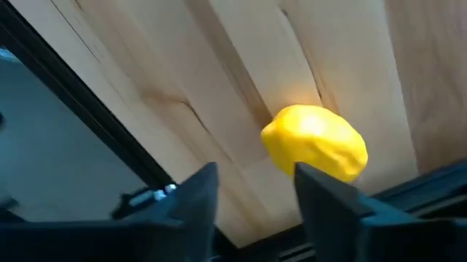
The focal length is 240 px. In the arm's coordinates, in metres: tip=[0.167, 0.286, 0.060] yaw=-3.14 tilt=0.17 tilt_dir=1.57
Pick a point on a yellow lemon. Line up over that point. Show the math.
Yellow lemon: at (314, 143)
Going straight down, the gripper lands at: (252, 109)
Error right in the picture ≈ 0.035 m
Error up in the picture ≈ -0.005 m
Picture right, in the arm's axes = (cos(yaw), sin(yaw)) = (cos(-3.14), sin(-3.14)) = (-1.000, -0.002)
Picture up, in the arm's axes = (-sin(yaw), cos(yaw)) = (0.002, -1.000)
Move = error right × picture right + error up × picture up = 0.035 × (-1.000, -0.002) + (-0.005) × (0.002, -1.000) = (-0.035, 0.005) m
New position = tip + move = (0.167, 0.286) + (-0.035, 0.005) = (0.132, 0.291) m
Distance to move = √((-0.035)² + 0.005²) = 0.035 m
Lined up to begin with (within 0.02 m)? 0.035 ≥ 0.02, so no
